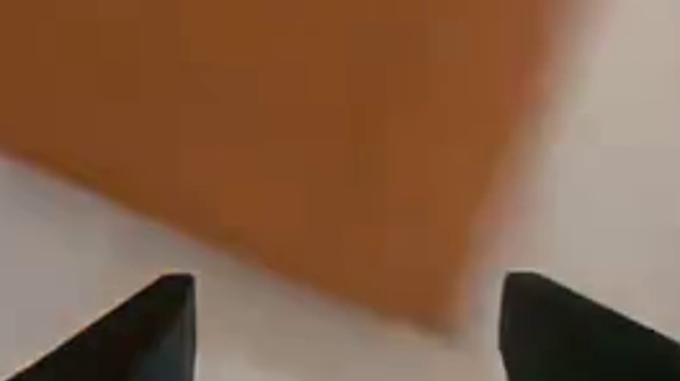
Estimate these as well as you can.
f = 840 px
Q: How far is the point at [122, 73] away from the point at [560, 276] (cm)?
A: 9.8 cm.
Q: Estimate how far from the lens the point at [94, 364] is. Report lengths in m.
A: 0.075 m.
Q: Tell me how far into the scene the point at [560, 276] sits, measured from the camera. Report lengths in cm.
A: 17.9 cm.
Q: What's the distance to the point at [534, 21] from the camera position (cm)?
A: 17.0 cm.
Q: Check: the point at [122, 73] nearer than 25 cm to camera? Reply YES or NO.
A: YES.
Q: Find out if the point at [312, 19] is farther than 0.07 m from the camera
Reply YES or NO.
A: YES.
